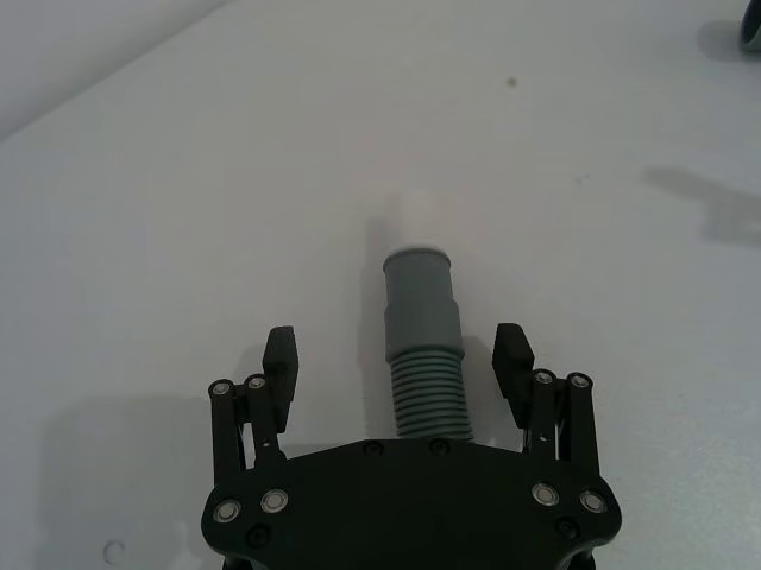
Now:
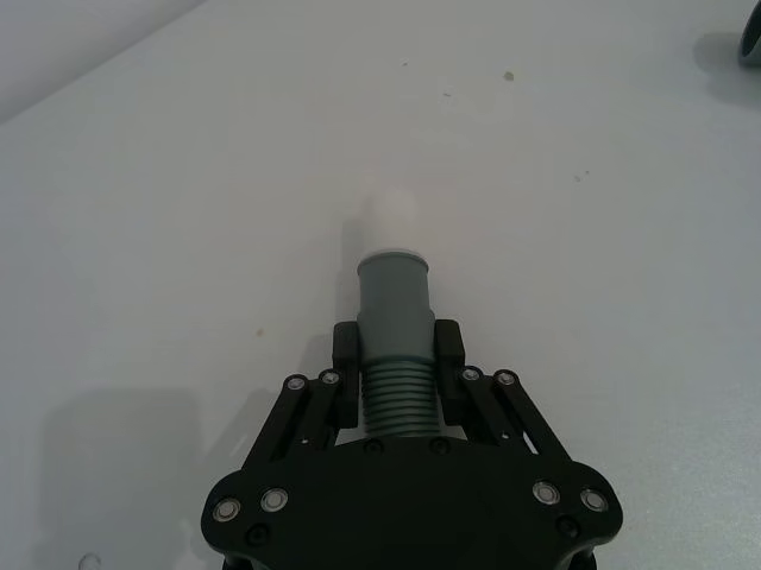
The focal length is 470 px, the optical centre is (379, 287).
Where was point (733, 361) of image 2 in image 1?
[710, 365]
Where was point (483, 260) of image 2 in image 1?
[481, 275]
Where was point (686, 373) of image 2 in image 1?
[668, 376]
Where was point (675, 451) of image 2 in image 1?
[658, 448]
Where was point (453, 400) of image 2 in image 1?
moved
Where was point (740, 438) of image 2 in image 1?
[716, 435]
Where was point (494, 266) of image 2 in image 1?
[491, 280]
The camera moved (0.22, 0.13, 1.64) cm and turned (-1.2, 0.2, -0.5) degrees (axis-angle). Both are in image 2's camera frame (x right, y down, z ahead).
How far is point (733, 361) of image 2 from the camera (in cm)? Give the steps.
Match in image 1: (710, 365)
Lens distortion: small
Corrected for the turn = (710, 365) rotated by (1.2, -0.2, 0.5) degrees = (706, 358)
Shift in x = 706 - 733 = -27 px
Pixels from centre = 706 - 379 = 327 px
Depth = (focal length · move right - pixels from centre · move ahead) / shift = (470 · 0.22 - 327 · 1.64) / (-27) = (103.4 - 536.28) / (-27) = -432.88 / (-27) = 16.0 cm
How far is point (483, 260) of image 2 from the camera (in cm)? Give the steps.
Match in image 1: (481, 275)
Lens distortion: small
Corrected for the turn = (481, 275) rotated by (1.2, -0.2, 0.5) degrees = (480, 266)
Shift in y = 266 - 260 = 6 px, too small to triangulate
Depth by eye ≈ 18.2 cm
